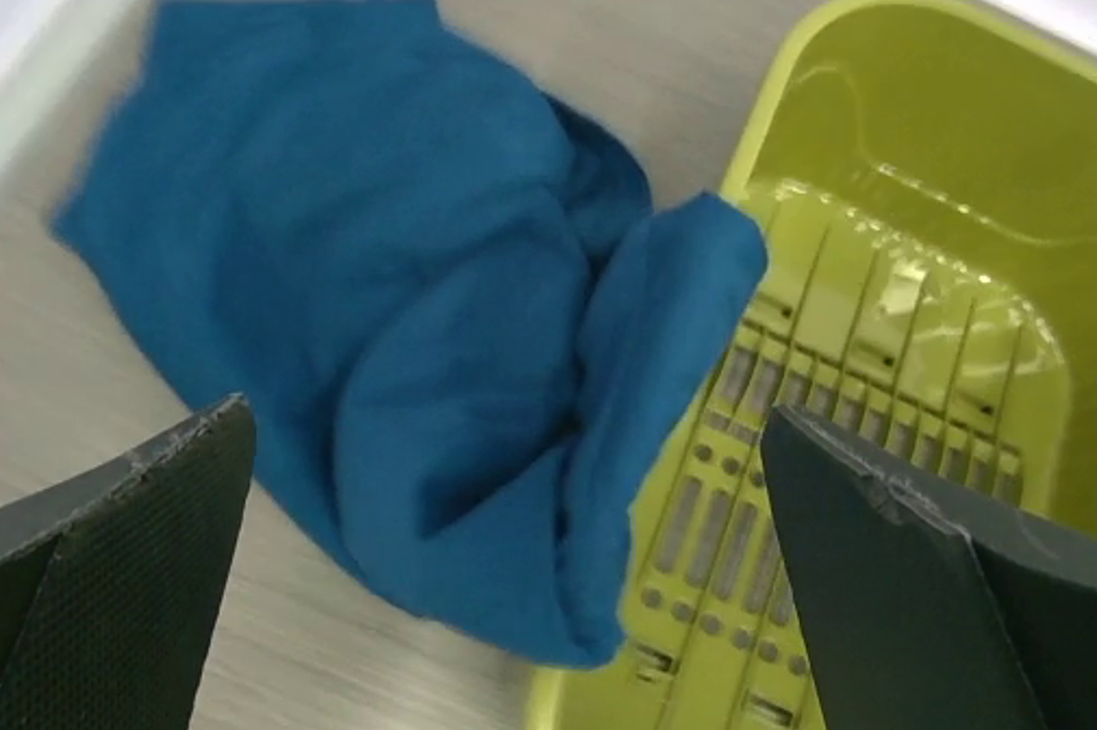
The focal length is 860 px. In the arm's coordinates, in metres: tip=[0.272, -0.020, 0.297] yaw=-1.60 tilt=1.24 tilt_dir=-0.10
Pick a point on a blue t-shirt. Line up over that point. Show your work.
Blue t-shirt: at (402, 318)
Spot straight below the gripper: (410, 559)
Gap right in the image ≈ -0.009 m
Gap up in the image ≈ 0.109 m
Image right, in the arm's axes = (cos(yaw), sin(yaw)) = (cos(-1.60), sin(-1.60)) = (-0.029, -1.000)
Image up, in the arm's axes = (-sin(yaw), cos(yaw)) = (1.000, -0.029)
Move = gap right × image right + gap up × image up = -0.009 × (-0.029, -1.000) + 0.109 × (1.000, -0.029) = (0.109, 0.006) m
Target = tip + move = (0.272, -0.020) + (0.109, 0.006) = (0.381, -0.014) m
Distance to move = √(0.109² + 0.006²) = 0.109 m
Lined up already (within 0.02 m)? 0.109 ≥ 0.02, so no
